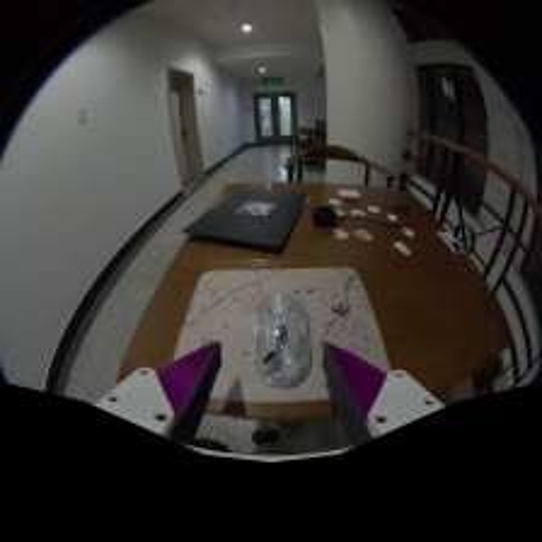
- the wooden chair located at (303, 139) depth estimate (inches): 157.1
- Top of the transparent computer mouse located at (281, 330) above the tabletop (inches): 0.9
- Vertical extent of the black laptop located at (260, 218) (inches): 0.7
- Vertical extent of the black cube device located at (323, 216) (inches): 1.3
